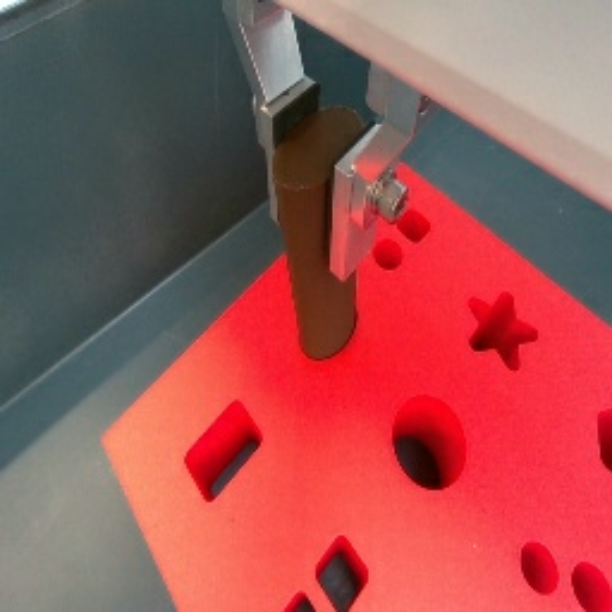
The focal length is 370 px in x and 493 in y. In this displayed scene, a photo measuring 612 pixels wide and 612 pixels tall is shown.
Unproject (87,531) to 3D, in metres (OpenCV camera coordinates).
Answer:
(-0.127, 0.102, 0.221)

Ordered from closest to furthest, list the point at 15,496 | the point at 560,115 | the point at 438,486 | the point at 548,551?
the point at 560,115 < the point at 548,551 < the point at 438,486 < the point at 15,496

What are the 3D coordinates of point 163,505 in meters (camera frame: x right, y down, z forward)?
(-0.065, 0.072, 0.177)

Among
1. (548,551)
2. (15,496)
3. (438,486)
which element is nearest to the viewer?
(548,551)

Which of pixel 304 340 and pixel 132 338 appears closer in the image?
pixel 304 340

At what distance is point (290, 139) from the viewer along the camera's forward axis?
0.13 m

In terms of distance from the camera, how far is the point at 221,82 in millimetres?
268

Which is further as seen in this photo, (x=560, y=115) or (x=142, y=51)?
(x=142, y=51)

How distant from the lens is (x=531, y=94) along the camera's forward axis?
6.1cm

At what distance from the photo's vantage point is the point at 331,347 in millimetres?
197

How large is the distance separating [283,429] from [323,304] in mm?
56

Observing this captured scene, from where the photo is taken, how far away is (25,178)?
0.22 meters

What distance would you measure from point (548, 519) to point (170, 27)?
29.1 centimetres

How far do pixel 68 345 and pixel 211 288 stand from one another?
4.24 inches

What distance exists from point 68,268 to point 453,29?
0.866 ft

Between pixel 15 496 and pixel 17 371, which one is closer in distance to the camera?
pixel 15 496

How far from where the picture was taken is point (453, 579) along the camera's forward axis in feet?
0.52

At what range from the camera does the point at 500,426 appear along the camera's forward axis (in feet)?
0.60

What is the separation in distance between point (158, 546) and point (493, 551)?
14.9cm

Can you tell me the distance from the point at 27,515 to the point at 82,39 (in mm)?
216

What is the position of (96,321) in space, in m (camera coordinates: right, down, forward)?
(-0.151, 0.009, 0.277)

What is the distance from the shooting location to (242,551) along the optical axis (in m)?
0.17

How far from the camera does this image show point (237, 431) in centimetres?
21.7
